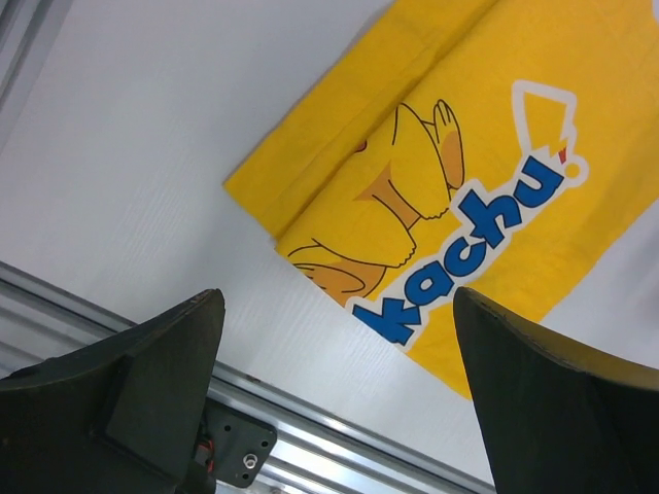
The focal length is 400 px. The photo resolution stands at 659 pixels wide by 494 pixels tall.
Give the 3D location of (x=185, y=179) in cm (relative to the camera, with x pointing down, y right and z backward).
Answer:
(-5.9, -12.9, -34.7)

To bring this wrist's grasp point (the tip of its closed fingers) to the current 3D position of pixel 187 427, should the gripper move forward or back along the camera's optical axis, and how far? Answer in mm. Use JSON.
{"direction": "back", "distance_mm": 33}

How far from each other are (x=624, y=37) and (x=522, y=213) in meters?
0.185

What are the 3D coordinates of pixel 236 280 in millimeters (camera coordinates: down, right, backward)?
(30, -91, -370)

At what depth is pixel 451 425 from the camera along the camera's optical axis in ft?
1.411

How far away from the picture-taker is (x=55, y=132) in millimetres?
328

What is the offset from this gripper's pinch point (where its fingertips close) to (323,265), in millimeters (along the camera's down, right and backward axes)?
(-3, -11, -227)

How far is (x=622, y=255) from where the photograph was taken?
416 millimetres

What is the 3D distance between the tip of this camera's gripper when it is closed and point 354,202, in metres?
0.228

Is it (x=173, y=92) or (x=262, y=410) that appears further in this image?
(x=262, y=410)

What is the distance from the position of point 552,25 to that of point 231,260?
36.2 centimetres

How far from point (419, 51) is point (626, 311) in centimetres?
34.9

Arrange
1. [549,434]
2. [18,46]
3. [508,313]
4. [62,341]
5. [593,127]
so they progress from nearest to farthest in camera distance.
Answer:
[549,434] → [508,313] → [18,46] → [62,341] → [593,127]

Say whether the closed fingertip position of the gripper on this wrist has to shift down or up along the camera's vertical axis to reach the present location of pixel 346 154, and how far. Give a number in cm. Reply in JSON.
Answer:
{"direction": "up", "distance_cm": 10.2}

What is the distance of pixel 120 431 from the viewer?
0.081 metres

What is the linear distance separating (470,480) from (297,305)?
0.940 ft

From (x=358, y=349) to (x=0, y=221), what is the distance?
1.102ft

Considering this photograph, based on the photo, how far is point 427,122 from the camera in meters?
0.362

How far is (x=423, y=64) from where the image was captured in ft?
1.159

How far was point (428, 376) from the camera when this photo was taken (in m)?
0.415

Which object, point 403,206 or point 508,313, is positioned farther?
point 403,206

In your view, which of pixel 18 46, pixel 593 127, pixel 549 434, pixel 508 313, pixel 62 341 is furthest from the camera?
pixel 593 127

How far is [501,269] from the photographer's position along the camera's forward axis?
399 millimetres

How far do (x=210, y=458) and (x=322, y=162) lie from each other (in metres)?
0.306

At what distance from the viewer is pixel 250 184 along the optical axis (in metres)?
0.354

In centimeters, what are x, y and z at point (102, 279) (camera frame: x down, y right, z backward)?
(2.8, -20.7, -35.5)

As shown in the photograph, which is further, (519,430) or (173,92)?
(173,92)
